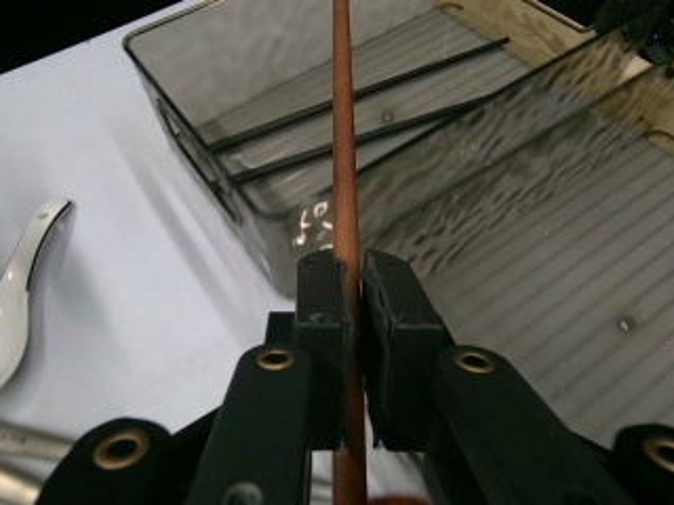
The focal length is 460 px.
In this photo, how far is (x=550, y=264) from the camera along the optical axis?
0.25 metres

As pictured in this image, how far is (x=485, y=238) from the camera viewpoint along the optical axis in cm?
25.7

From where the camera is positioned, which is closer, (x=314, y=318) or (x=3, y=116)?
(x=314, y=318)

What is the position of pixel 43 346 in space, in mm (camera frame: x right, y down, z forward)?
(-154, 49, 228)

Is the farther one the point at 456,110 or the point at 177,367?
the point at 456,110

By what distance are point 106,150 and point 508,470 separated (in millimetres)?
319

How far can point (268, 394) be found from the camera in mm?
61

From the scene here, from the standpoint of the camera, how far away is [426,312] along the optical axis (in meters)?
0.08

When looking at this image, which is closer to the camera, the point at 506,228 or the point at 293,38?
the point at 506,228

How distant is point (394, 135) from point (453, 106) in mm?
44

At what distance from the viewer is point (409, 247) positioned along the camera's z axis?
20.7 centimetres

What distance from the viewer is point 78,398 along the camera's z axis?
0.702ft

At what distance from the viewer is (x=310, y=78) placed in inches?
13.00

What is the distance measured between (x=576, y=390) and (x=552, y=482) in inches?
7.48

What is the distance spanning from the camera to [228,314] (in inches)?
9.31

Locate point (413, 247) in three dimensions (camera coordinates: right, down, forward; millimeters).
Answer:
(34, -2, 210)

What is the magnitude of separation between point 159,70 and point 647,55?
0.942 feet
